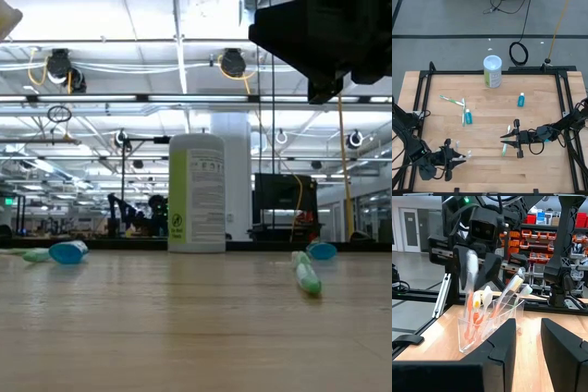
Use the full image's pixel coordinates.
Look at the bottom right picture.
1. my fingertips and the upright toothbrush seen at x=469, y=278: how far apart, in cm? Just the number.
19.0
